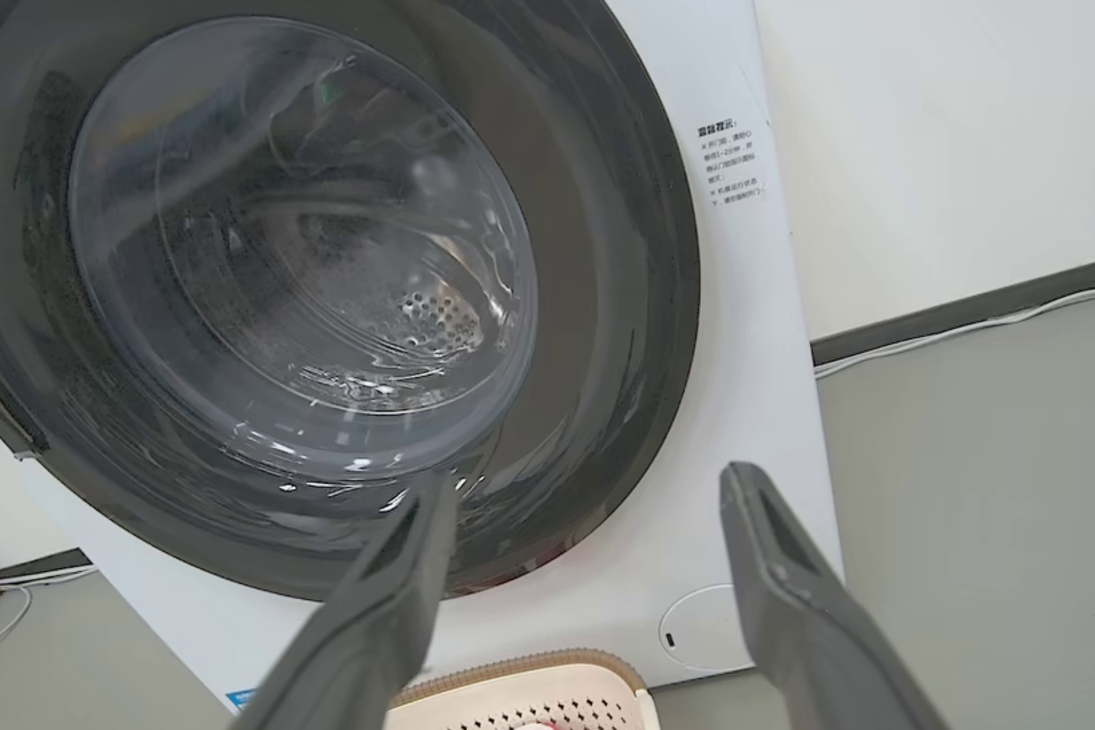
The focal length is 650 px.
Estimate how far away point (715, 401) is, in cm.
48.8
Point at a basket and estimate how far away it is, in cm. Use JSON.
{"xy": [575, 690], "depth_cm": 54.9}
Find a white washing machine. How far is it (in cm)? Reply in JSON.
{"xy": [254, 191], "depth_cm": 43.5}
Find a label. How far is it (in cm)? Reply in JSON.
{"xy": [723, 138], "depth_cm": 39.1}
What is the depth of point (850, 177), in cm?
92.6
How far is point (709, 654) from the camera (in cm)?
62.6
